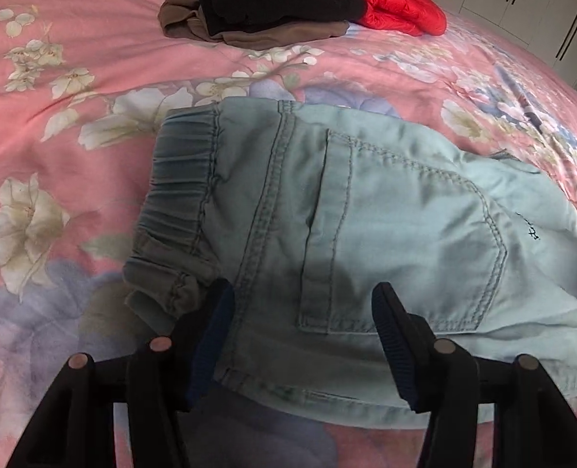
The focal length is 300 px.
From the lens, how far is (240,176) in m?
0.133

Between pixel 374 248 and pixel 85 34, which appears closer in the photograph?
pixel 374 248

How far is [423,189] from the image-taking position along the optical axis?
152 millimetres

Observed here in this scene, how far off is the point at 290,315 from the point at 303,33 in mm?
346

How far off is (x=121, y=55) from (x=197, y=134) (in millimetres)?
202

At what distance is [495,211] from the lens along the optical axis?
0.155 meters

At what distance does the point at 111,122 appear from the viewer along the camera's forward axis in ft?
0.589

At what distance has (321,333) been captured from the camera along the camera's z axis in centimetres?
11.9

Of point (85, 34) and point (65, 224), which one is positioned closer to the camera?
point (65, 224)

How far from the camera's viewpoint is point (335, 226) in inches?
5.44

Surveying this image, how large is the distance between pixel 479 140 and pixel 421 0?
1.263ft

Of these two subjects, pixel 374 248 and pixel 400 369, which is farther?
pixel 374 248

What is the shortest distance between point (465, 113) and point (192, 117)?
11.89 inches

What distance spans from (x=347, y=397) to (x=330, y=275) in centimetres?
5.4

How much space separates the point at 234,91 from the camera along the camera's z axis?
221mm

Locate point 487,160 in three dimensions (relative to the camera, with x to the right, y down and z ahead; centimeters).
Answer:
(15.1, -5.4, 18.5)

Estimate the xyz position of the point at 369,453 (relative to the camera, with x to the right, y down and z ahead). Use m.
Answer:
(0.032, 0.093, 0.096)

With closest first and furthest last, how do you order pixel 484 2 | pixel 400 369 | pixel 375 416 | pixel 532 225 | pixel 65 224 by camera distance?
pixel 400 369
pixel 375 416
pixel 65 224
pixel 532 225
pixel 484 2

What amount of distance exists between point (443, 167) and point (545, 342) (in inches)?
5.19

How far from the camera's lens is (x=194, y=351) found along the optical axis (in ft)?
0.245

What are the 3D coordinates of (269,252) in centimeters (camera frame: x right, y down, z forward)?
(-0.8, 0.8, 12.9)

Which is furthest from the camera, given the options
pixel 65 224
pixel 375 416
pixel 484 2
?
pixel 484 2

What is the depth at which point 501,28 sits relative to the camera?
1.549 metres
